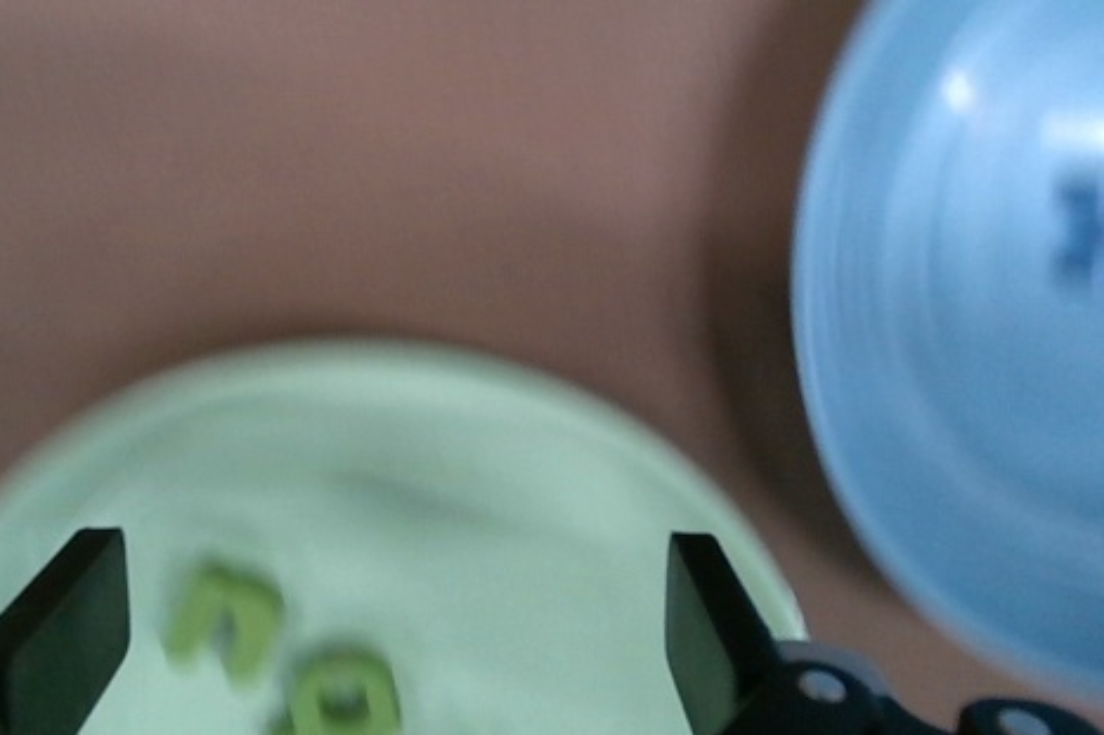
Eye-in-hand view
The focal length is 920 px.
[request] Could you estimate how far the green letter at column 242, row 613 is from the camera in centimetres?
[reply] 20.2 cm
